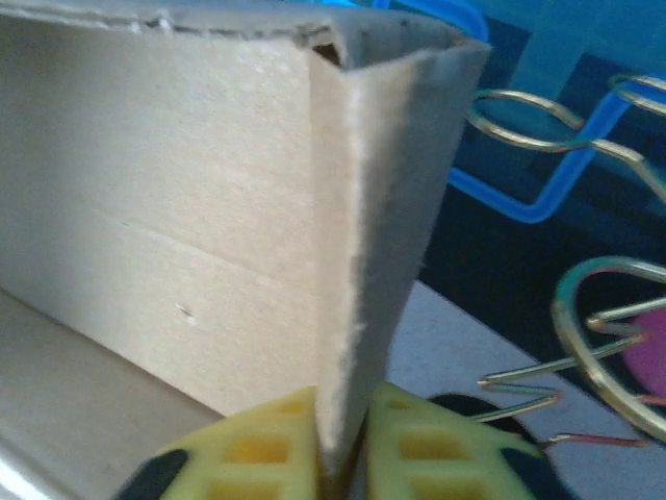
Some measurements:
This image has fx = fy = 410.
Prompt: Depth-wise, which is further back, point (240, 479) or point (512, 359)?
[A] point (240, 479)
[B] point (512, 359)
Response: B

Prompt: How far is point (649, 224) from where the picture was taken?
[A] 32.3 centimetres
[B] 20.9 centimetres
Response: A

Prompt: depth from camera for point (507, 366)
[A] 76.3 centimetres
[B] 44.3 centimetres
[C] 226.3 centimetres
[D] 131.4 centimetres
Response: B

Prompt: Which is farther out, point (567, 192) or point (311, 401)?
[A] point (311, 401)
[B] point (567, 192)
Response: B

Prompt: I'm wondering how far point (567, 192) is from point (639, 134).
[A] 0.7 centimetres
[B] 6.7 centimetres
[C] 1.5 centimetres
[D] 3.2 centimetres
Response: B

Prompt: What's the depth to point (639, 134)?
[A] 30.0 centimetres
[B] 15.6 centimetres
Response: A

